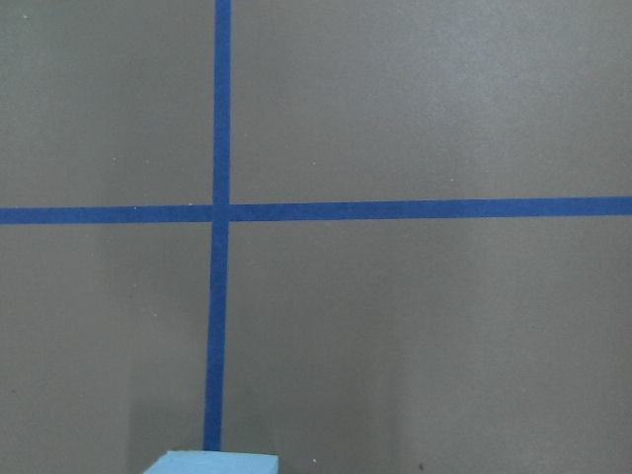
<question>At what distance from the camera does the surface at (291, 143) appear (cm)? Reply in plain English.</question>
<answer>Approximately 26.2 centimetres.</answer>
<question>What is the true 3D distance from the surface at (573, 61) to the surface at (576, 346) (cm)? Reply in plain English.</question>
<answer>approx 15.4 centimetres</answer>
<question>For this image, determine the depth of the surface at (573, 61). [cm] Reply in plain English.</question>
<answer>Estimated at 25.0 centimetres.</answer>
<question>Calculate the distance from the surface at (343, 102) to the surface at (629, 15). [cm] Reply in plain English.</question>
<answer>Around 16.4 centimetres, point to point.</answer>
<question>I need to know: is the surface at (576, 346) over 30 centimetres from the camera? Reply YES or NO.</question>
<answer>NO</answer>
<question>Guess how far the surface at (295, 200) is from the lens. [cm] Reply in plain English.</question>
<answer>25.8 centimetres.</answer>
